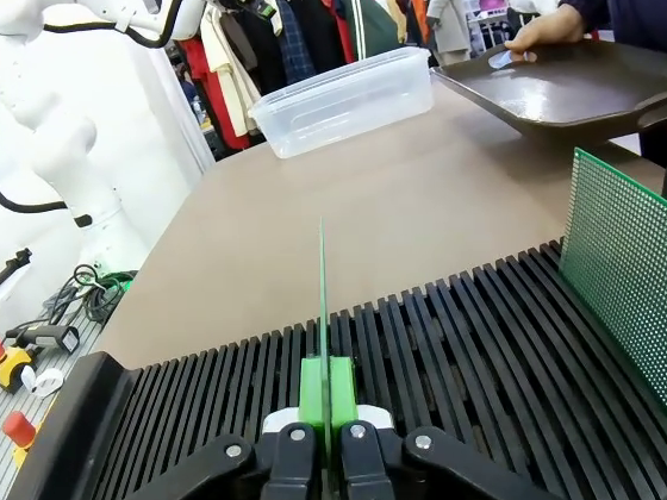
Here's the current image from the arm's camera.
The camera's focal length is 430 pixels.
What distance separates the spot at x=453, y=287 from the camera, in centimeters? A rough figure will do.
Its depth is about 25 cm.
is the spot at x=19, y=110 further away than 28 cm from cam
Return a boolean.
True
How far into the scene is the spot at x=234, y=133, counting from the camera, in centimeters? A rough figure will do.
Its depth is about 198 cm.
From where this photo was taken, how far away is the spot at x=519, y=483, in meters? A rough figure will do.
It's 0.08 m away.
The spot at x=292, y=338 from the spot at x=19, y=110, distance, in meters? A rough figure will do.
approx 0.82 m
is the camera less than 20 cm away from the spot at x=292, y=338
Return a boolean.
False
